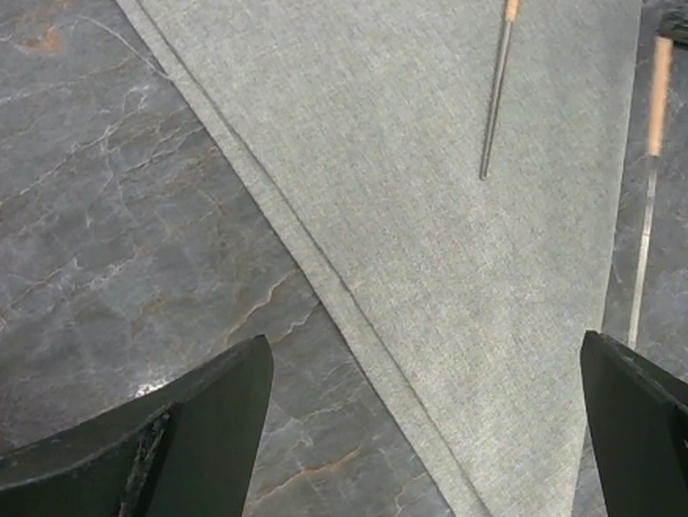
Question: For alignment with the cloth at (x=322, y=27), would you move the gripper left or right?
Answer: left

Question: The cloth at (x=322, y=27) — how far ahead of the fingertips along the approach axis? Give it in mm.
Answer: 254

